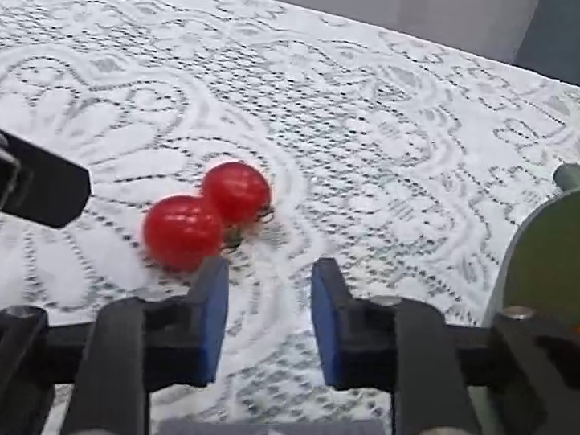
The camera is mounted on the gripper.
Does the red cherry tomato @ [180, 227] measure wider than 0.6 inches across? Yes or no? Yes.
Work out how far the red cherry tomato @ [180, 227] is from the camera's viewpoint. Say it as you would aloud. Nine inches.
